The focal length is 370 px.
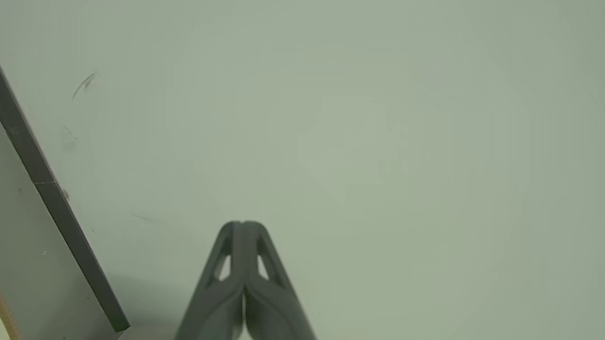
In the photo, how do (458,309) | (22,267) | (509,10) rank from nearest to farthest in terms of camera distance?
1. (509,10)
2. (22,267)
3. (458,309)

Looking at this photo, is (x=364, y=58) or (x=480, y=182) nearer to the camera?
(x=364, y=58)

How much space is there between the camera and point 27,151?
1.892 feet

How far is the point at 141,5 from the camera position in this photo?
481mm

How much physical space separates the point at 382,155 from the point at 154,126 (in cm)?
36.3

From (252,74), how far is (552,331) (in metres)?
0.76

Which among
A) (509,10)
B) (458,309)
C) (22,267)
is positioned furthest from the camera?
(458,309)

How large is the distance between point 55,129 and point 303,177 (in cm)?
42.6

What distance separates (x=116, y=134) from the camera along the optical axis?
573 mm

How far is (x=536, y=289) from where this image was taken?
0.71 metres

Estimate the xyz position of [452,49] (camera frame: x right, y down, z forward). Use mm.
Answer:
(193, -158, 510)

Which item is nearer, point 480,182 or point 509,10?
point 509,10

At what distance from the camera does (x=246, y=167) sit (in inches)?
23.89

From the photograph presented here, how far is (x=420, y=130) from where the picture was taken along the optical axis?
0.57 m

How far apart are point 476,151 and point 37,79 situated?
0.68 m

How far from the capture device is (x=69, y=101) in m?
0.54

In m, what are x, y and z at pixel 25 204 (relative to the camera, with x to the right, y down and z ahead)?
(-0.491, 0.061, 0.585)

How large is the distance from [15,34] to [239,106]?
353 mm

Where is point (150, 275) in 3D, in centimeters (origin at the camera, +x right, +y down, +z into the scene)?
(-31.7, 22.2, 73.1)

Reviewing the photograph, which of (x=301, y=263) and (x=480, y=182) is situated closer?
(x=480, y=182)

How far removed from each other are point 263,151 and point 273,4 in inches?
8.54

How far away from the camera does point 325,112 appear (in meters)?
0.56

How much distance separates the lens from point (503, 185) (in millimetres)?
608
